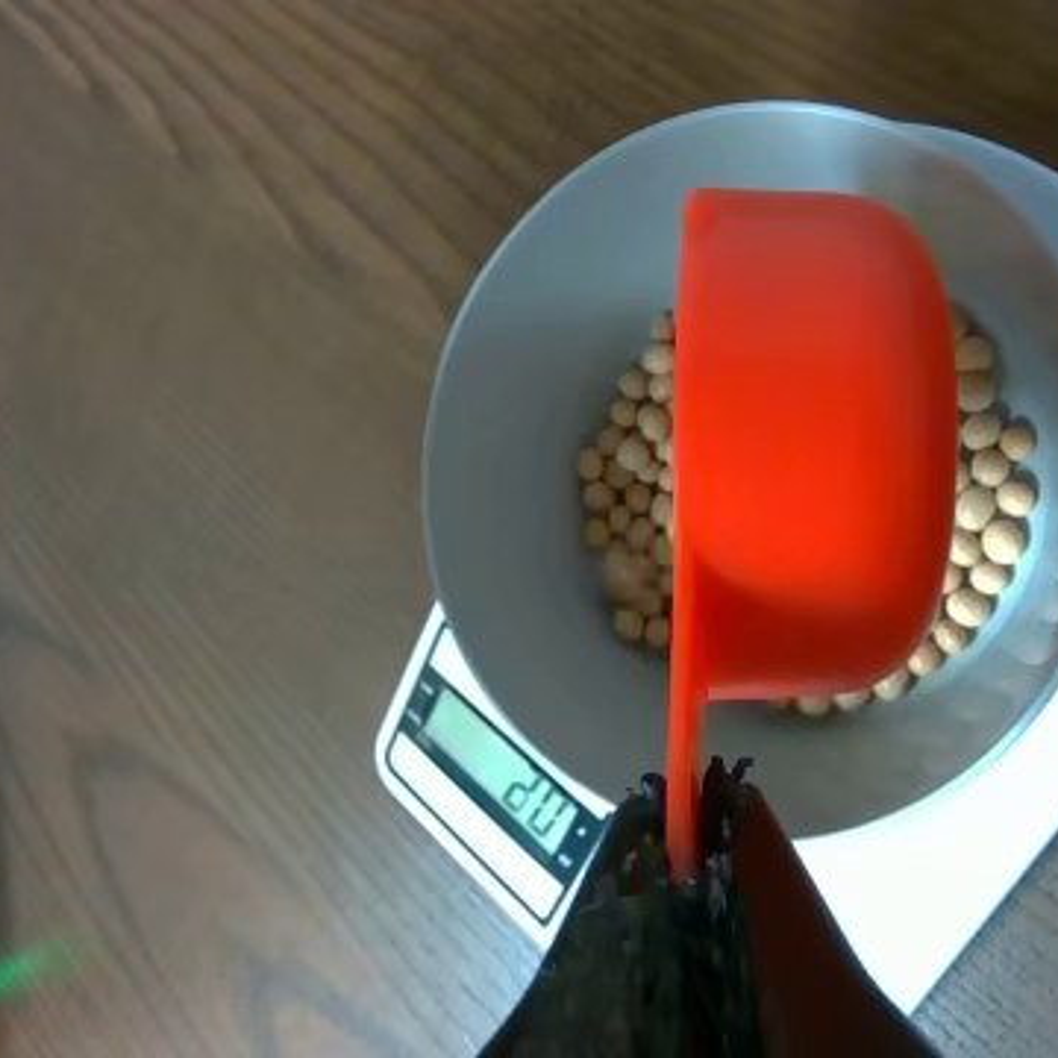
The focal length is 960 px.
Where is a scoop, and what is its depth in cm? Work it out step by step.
Pixel: (812, 380)
Edge pixels: (677, 533), (948, 538)
Size in the image = √((948 − 677)² + (538 − 533)²) = 271 px
Actual size ≈ 2.8 cm
Distance from the camera = focal length × actual size / size in the image = 960 × 2.8 / 271 = 9.9 cm
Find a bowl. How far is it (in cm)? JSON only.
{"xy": [571, 289], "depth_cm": 18.4}
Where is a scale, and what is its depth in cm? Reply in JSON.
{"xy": [912, 883], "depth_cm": 20.1}
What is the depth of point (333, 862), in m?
0.31
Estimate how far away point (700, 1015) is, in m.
0.06
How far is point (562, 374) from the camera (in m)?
0.20
